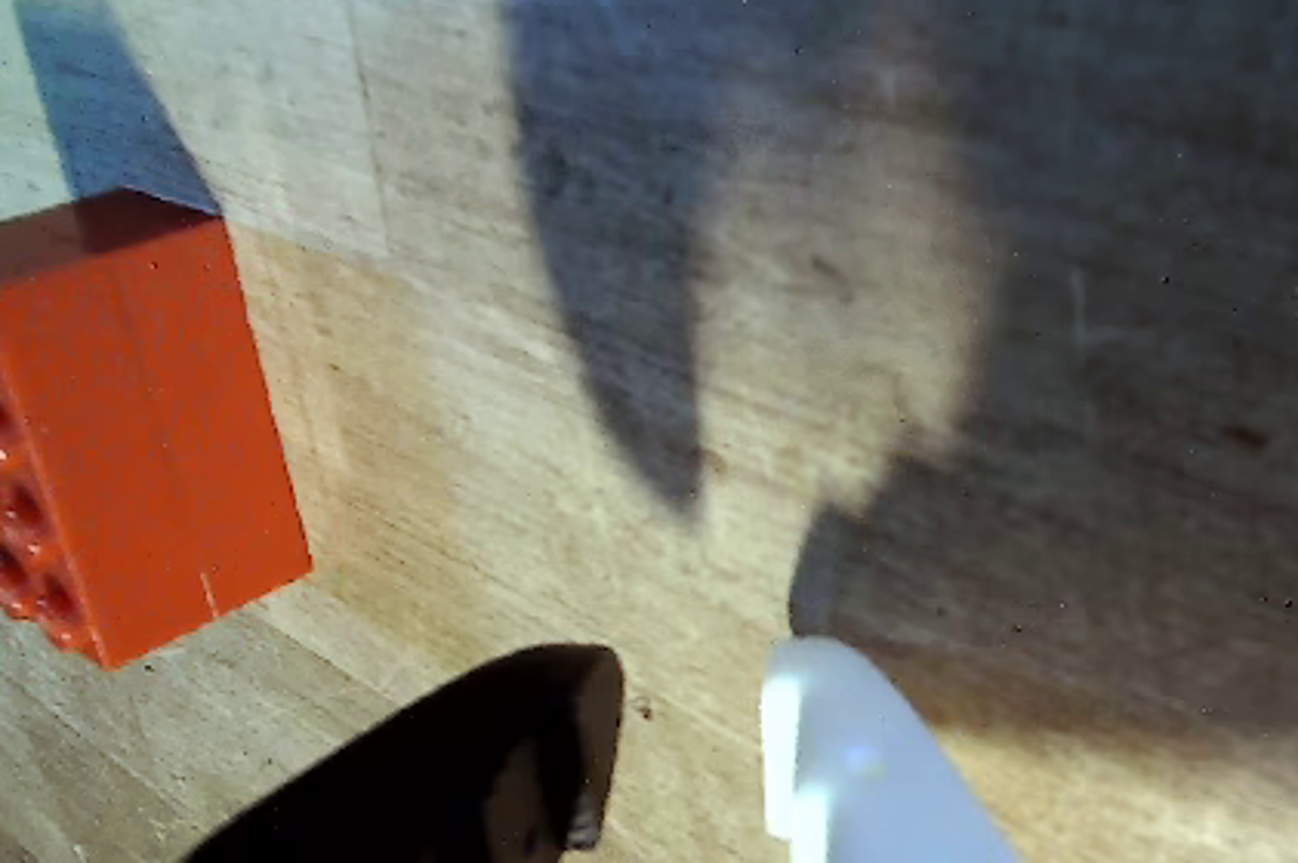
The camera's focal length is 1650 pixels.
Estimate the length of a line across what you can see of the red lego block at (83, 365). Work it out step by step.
True size ≈ 4.2 cm
Endpoints: (41, 215), (161, 642)
Size in pixels = √((161 - 41)² + (642 - 215)²) = 444 px
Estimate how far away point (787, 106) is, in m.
0.100
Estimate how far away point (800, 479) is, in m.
0.116
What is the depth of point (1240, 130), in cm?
8.2
